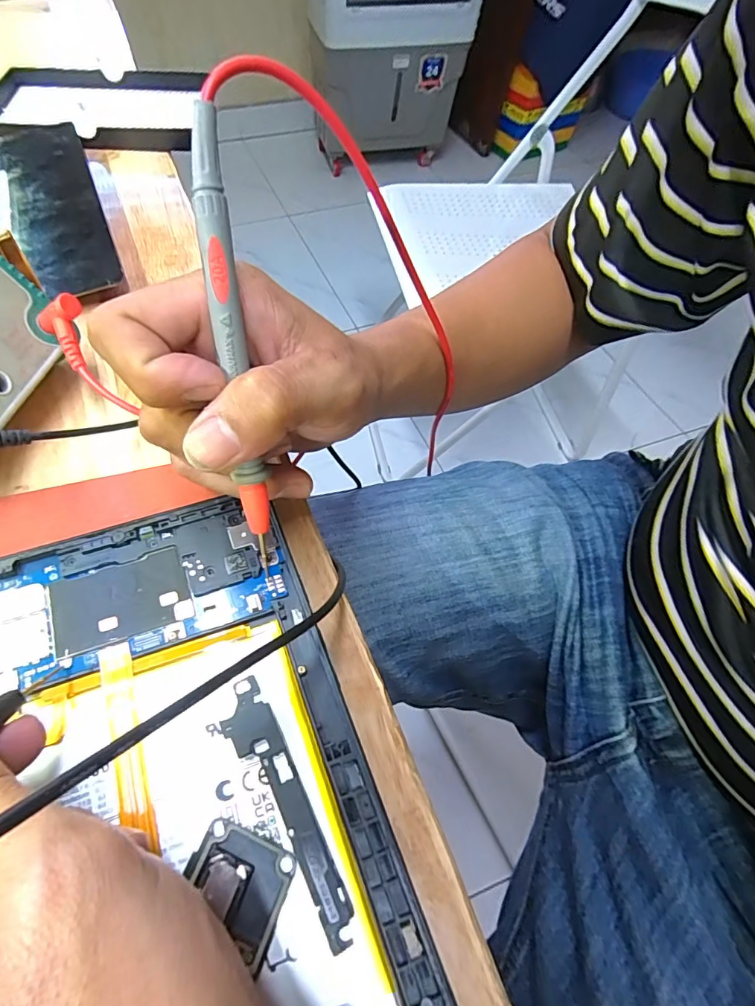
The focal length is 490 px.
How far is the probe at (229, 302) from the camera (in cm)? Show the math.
Opposite edges: (195, 100), (264, 566)
Actual size ≈ 15.5 cm
Size in pixels = √((264 - 195)² + (566 - 100)²) = 471 px
Depth = focal length · actual size / size in pixels = 490 · 15.5 / 471 = 16.1 cm
